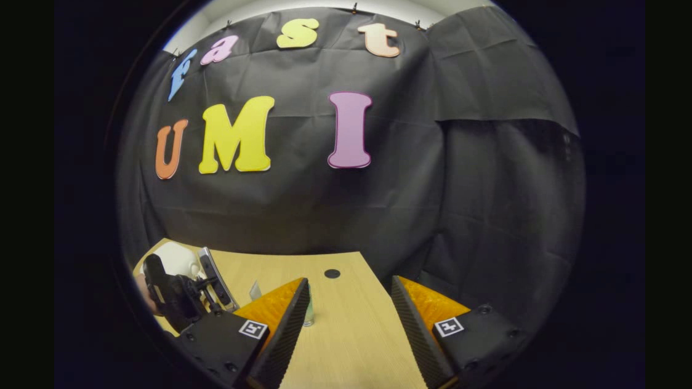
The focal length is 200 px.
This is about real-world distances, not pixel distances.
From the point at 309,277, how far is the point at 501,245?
2.474 feet

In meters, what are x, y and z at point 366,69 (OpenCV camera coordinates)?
(0.085, -0.610, 0.706)

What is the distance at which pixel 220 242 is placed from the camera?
714 mm

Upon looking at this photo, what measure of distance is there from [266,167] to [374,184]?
418mm

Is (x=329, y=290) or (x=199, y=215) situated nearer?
(x=329, y=290)

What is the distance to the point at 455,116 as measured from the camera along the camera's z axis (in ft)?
2.485

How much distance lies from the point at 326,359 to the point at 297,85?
3.153 feet

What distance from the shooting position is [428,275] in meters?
0.948

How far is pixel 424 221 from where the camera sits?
907 millimetres

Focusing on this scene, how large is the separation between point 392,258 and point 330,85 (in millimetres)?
890

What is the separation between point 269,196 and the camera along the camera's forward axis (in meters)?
0.701

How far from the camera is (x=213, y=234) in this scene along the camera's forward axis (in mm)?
706

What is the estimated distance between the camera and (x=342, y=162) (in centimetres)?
73.1

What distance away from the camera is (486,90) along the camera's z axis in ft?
1.909

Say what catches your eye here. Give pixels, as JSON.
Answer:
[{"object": "bottle", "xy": [308, 319]}, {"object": "suitcase", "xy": [174, 257]}]

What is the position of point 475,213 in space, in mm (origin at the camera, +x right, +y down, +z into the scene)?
(555, 80, 735)

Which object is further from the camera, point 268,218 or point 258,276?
point 268,218

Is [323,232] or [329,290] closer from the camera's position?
[329,290]
